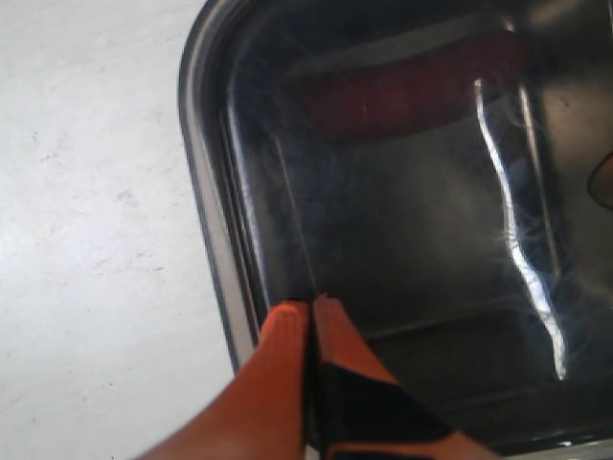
depth to the sausage at x=402, y=91 (cm):
17.7
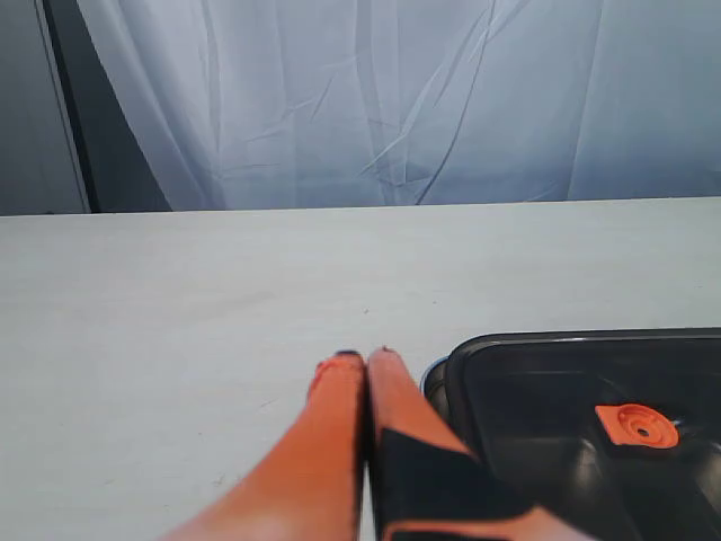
depth to the curtain at x=394, y=102 (cm):
73.5
